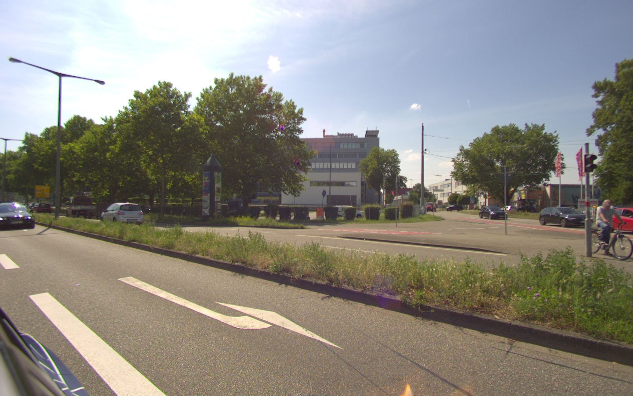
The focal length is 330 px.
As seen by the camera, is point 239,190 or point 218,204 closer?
point 218,204

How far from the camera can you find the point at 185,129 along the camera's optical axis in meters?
28.9

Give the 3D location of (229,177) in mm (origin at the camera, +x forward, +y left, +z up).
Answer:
(31889, 7916, 1874)

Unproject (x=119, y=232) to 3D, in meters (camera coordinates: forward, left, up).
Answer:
(11.68, 6.83, -1.23)

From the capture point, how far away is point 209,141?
3682 centimetres

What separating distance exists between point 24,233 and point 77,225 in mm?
3011

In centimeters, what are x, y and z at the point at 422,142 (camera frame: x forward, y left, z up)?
(3652, -1233, 587)

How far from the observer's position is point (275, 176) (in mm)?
35712

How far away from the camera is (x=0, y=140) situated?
4476cm

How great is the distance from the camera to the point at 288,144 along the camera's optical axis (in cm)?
4085

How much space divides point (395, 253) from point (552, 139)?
85385 mm

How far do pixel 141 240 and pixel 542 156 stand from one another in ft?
290

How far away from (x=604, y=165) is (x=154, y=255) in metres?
68.6

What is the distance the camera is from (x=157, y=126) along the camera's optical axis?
2935cm

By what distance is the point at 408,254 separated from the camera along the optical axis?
989 centimetres

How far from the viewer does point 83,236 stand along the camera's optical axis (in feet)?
46.4

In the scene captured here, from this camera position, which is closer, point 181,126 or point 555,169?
point 181,126

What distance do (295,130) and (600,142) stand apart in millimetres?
53099

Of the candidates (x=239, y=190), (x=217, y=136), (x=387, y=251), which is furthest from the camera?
(x=239, y=190)

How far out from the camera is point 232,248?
302 inches

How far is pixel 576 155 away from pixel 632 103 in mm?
15954

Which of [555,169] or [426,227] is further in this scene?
[555,169]

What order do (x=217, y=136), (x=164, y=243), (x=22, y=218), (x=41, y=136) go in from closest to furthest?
(x=164, y=243), (x=22, y=218), (x=217, y=136), (x=41, y=136)
